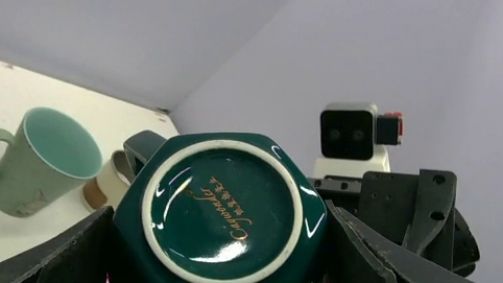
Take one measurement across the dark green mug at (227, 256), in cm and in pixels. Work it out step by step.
Actual size: about 6.1 cm
Opposite edges: (113, 253), (319, 259)
Apparent size = sqrt((319 - 113)^2 + (259 - 253)^2) = 206 px
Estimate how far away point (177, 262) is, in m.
0.11
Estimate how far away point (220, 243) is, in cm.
11.3
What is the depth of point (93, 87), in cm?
88.2
